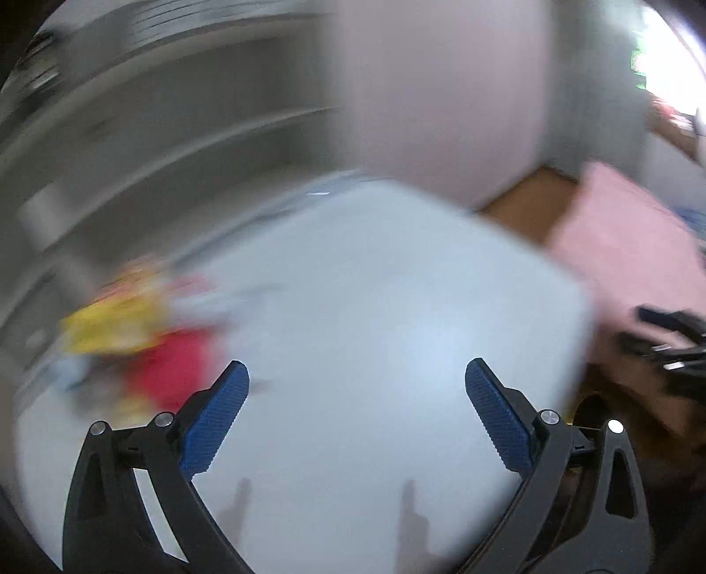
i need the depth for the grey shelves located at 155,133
Close to 12.6 inches.
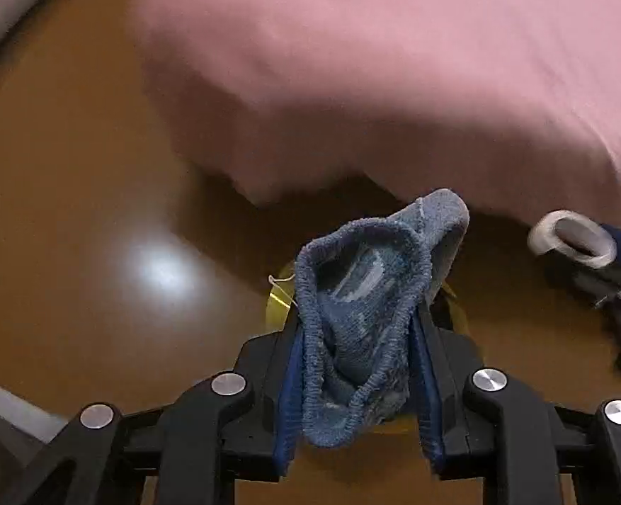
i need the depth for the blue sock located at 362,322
Close to 4.4 inches.
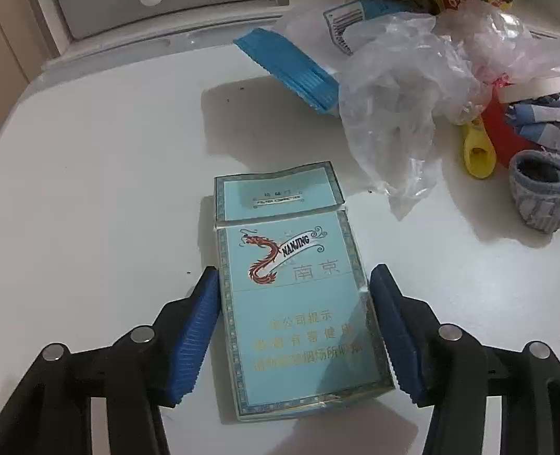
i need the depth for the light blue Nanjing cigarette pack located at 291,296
Close to 4.6 inches.
